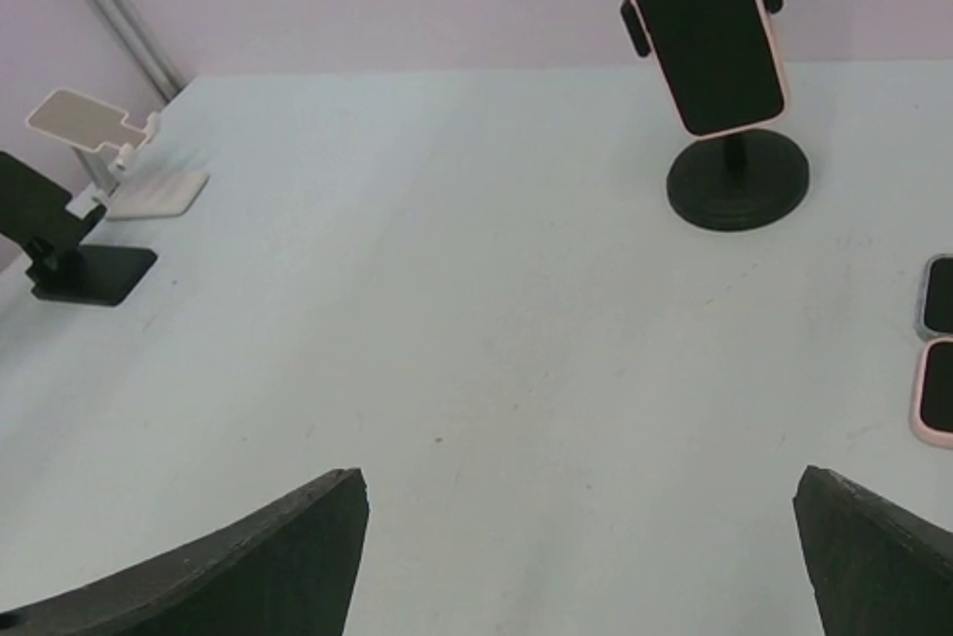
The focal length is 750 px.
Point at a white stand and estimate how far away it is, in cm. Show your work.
Position in the image: (73, 120)
Edges: (91, 176), (158, 119)
Size in the image = √((158 − 91)² + (176 − 119)²) = 88 px
Real size ≈ 9.1 cm
Distance = focal length × real size ÷ size in the image = 750 × 9.1 ÷ 88 = 77.6 cm
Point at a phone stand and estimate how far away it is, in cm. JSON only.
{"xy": [14, 198], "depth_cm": 64.9}
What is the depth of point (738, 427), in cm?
47.0
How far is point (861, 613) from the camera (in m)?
0.116
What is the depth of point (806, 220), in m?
0.564
